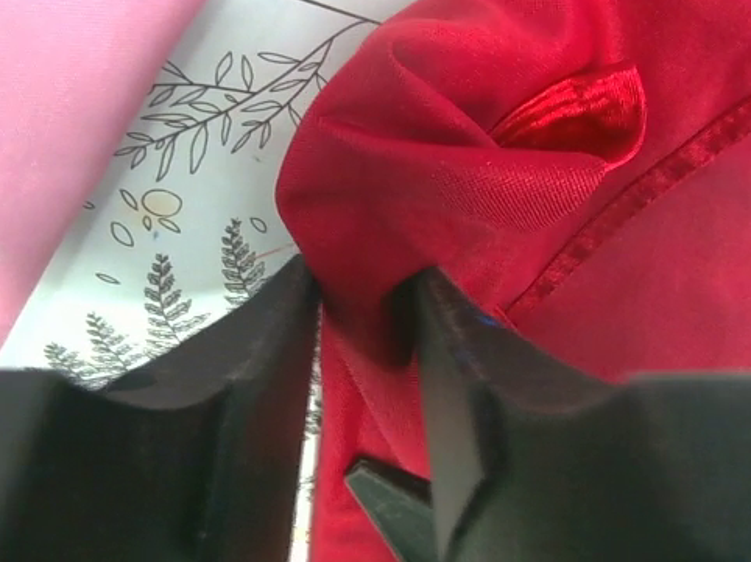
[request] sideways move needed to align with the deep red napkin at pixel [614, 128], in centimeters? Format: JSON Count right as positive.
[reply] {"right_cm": 5.9}
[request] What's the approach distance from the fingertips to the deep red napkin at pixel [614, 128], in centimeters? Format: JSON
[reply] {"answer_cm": 2.2}
